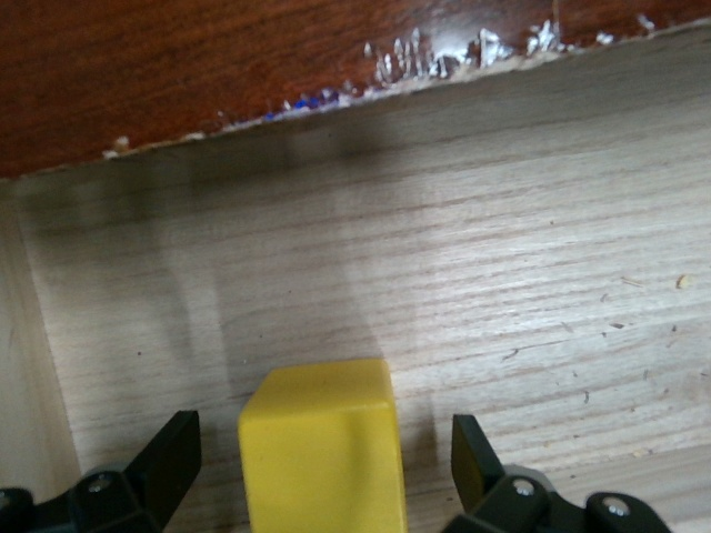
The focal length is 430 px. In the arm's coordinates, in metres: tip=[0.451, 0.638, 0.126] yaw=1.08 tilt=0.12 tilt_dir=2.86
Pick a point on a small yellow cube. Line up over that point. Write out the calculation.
Small yellow cube: pixel (321, 458)
Where the gripper would land: (330, 424)
Offset right in the image ≈ 0.000 m
Offset up in the image ≈ 0.002 m
Image right, in the arm's axes = (cos(yaw), sin(yaw)) = (cos(1.08), sin(1.08)) = (0.471, 0.882)
Image up, in the arm's axes = (-sin(yaw), cos(yaw)) = (-0.882, 0.471)
Move = offset right × image right + offset up × image up = 0.000 × (0.471, 0.882) + 0.002 × (-0.882, 0.471) = (-0.002, 0.001) m
Target = tip + move = (0.451, 0.638) + (-0.002, 0.001) = (0.449, 0.639) m
Distance to move = √((-0.002)² + 0.001²) = 0.002 m
Lined up before moving (within 0.02 m)? 0.002 < 0.02, so yes
